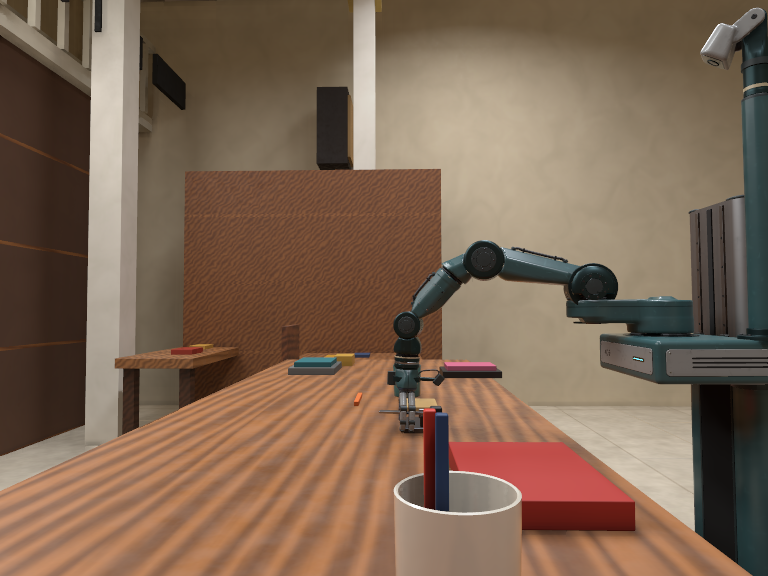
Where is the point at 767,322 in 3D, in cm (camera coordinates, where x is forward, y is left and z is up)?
(96.9, -69.6, -6.3)

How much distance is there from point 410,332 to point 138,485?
62.2cm

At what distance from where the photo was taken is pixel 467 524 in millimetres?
449

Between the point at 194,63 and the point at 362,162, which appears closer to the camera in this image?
the point at 362,162

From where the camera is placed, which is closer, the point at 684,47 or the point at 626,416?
the point at 626,416

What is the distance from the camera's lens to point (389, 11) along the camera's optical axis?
5.988 m

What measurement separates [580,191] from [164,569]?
594.5cm

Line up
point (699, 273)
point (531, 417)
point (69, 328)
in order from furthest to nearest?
point (69, 328)
point (531, 417)
point (699, 273)

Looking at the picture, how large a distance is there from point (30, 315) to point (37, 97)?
5.712ft

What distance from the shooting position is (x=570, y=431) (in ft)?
15.063

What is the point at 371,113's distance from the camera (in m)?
5.038

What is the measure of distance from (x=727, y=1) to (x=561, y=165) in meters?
2.575

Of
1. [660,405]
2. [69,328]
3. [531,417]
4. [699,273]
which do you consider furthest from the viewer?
[660,405]

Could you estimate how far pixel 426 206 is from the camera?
473.9 centimetres

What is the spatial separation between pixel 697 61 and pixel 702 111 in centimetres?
55.8

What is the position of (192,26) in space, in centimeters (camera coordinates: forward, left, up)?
(604.7, 216.7, 295.9)

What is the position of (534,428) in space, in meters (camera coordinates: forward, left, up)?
(1.257, -0.354, -0.331)

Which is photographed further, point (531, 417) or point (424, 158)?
point (424, 158)

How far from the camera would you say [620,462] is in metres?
3.669

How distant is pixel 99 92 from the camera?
4.266 m

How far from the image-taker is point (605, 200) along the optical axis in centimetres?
584.0

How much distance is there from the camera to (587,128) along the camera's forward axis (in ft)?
19.276

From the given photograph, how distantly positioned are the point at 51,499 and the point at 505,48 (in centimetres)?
621.7
